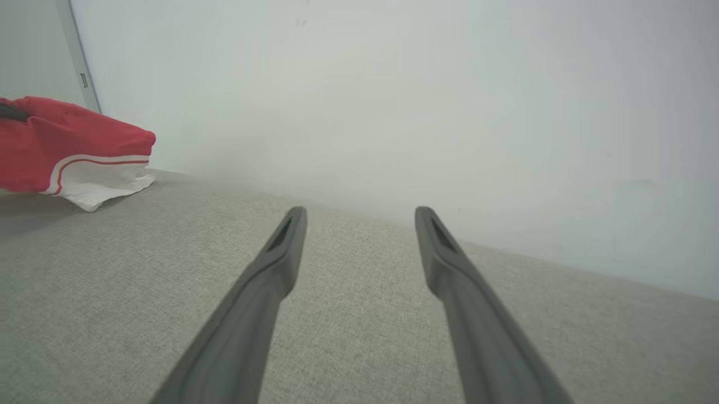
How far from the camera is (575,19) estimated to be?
0.338 m

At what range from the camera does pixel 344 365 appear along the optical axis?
176 mm

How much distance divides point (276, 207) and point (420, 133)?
265 millimetres

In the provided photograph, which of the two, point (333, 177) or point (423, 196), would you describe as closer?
point (423, 196)

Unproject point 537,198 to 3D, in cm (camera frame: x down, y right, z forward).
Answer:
(0.1, 28.6, 43.2)

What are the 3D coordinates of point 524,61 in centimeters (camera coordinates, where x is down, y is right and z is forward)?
(-19.1, 23.2, 37.5)

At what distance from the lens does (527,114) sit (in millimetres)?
397

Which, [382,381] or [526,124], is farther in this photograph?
[526,124]

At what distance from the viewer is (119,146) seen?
0.376 metres

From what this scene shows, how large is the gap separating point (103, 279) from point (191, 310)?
0.099 m

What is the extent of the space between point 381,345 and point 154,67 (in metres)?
0.810

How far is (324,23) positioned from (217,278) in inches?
17.14

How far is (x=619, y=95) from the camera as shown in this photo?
0.347m

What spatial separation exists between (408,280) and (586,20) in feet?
1.303

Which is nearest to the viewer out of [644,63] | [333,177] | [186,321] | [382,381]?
[382,381]

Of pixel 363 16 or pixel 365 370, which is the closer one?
pixel 365 370

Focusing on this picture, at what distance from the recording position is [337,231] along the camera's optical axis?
1.101 ft

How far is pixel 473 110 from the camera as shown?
423 mm

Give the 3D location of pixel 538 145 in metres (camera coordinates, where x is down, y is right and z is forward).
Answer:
(-0.079, 0.270, 0.406)

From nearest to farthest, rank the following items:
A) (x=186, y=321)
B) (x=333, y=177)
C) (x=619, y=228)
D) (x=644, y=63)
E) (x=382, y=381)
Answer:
(x=382, y=381) → (x=186, y=321) → (x=644, y=63) → (x=619, y=228) → (x=333, y=177)

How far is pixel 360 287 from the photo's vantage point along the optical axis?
242mm

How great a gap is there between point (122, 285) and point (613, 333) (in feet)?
1.342

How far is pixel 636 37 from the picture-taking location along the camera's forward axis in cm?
31.9
